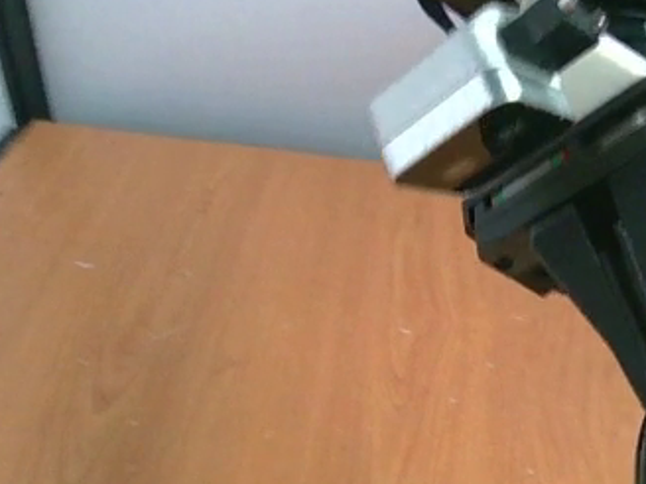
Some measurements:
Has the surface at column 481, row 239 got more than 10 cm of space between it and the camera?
Yep.

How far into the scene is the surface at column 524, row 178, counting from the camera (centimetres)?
23.9 cm.

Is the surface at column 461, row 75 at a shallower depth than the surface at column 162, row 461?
Yep.

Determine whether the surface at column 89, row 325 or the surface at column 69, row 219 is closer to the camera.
The surface at column 89, row 325.

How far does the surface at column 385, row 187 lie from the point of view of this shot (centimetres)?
74.3 cm.

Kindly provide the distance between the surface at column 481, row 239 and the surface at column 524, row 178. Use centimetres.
2.3 cm.

